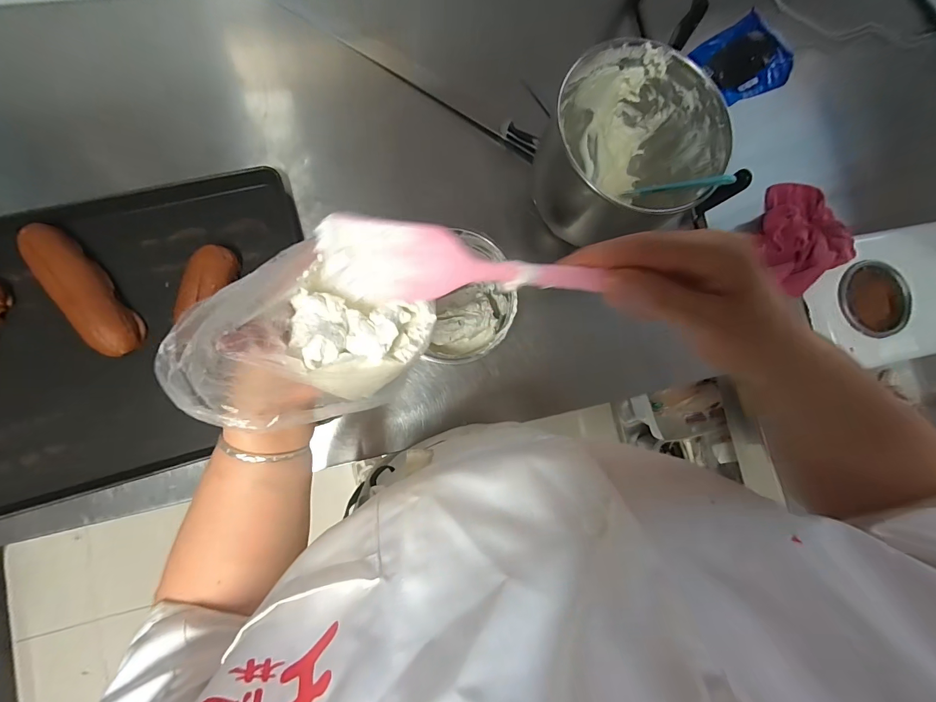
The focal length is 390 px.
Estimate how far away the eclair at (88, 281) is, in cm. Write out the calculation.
Endpoints: (31, 223), (130, 352)
True span ≈ 22.0 cm
Apparent span = √((130 − 31)² + (352 − 223)²) = 163 px
Depth = focal length × true span / apparent span = 390 × 22.0 / 163 = 52.6 cm
